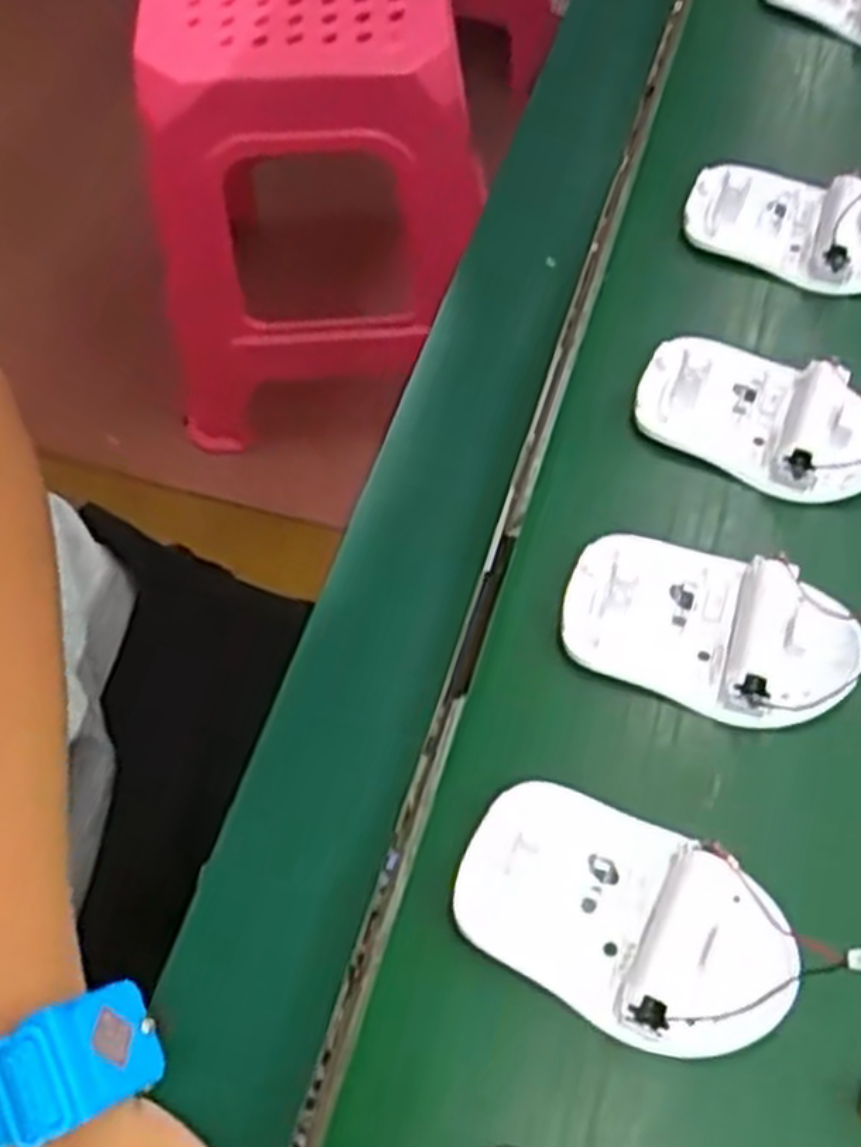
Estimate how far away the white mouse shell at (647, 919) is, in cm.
31.0
